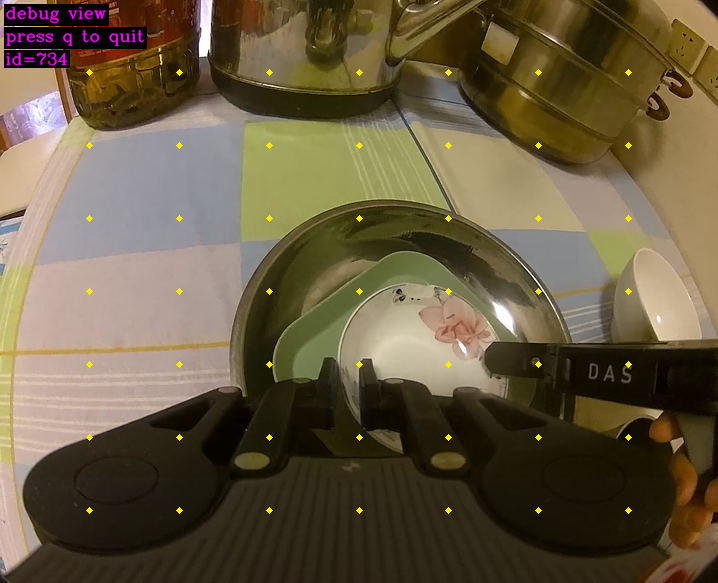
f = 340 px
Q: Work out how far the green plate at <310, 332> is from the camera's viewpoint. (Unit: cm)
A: 18.8
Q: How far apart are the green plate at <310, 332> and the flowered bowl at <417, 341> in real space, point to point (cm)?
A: 6.6
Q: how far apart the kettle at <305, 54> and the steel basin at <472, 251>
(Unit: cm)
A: 22.9
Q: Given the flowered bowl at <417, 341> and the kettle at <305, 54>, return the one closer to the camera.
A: flowered bowl
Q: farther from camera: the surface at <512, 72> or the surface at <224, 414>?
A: surface at <512, 72>
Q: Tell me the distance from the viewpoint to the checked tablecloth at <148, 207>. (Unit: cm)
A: 22.0
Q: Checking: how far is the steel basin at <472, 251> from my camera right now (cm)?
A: 22.6
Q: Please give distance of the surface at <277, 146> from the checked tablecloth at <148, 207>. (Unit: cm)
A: 12.6
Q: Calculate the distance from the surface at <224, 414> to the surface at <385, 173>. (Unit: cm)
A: 25.7
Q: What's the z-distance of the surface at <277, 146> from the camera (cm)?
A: 28.0
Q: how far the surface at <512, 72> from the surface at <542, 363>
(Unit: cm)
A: 33.5
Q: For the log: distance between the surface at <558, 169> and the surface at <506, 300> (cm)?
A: 27.2
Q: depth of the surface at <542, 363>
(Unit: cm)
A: 14.2
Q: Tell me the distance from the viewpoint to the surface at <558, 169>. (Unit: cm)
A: 36.0
